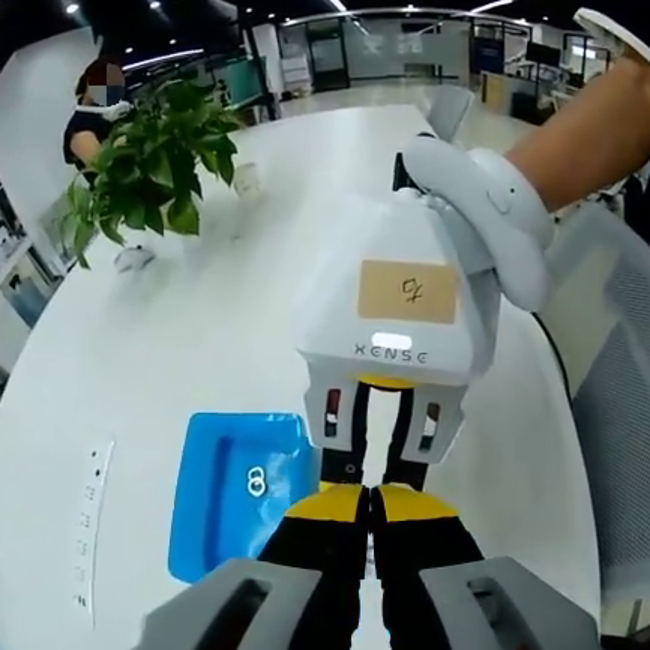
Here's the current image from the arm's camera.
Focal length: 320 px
The green plant at (176,129) is the target. Which way does the tan sticker at (400,291) have to move in the image to reach it, right or left?
Answer: left
To bring the blue container at (249,467) to the tan sticker at (400,291), should the robot move it toward the left or the right side of the image?
Answer: right
The tan sticker at (400,291) stays put while the blue container at (249,467) is moved to it. Is that move closer to the camera or farther from the camera?
Answer: closer
Judging by the image, which way, down or up, should the tan sticker at (400,291) go to reach the green plant at (176,129)?
Answer: up
